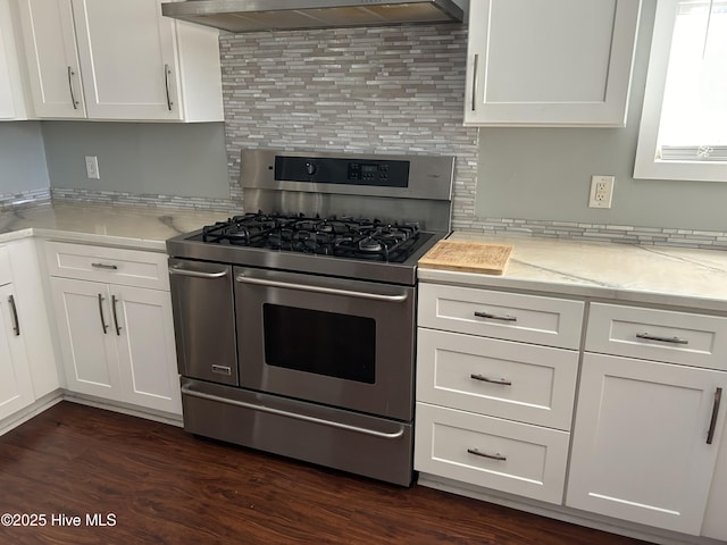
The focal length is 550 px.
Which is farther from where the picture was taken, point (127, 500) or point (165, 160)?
point (165, 160)

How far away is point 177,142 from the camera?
275 cm

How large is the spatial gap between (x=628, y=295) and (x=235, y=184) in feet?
6.00

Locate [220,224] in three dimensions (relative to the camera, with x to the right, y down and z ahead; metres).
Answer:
(-0.60, -0.20, 2.32)

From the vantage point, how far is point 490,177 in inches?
88.1

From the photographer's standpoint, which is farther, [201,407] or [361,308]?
[201,407]

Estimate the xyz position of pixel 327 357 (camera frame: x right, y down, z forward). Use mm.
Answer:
(-131, 309, 2027)

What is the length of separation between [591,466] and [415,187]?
1.21m

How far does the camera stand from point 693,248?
80.0 inches

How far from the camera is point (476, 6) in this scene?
5.98 feet

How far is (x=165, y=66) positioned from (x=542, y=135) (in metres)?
1.55

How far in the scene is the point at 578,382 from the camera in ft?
5.69

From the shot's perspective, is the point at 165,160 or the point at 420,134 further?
the point at 165,160

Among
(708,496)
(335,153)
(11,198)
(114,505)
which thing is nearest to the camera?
(708,496)

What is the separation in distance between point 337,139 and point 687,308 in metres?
1.50

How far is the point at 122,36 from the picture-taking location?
2328 millimetres

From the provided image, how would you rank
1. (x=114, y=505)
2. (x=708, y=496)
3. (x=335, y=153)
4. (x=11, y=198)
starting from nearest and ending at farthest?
(x=708, y=496) < (x=114, y=505) < (x=335, y=153) < (x=11, y=198)

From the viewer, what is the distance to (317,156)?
243 cm

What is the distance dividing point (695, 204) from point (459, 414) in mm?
1141

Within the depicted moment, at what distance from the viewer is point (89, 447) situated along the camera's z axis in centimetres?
234

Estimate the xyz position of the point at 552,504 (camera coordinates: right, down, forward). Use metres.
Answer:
(0.66, 0.81, 1.93)

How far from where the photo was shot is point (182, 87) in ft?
7.62

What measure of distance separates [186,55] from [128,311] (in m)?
1.11
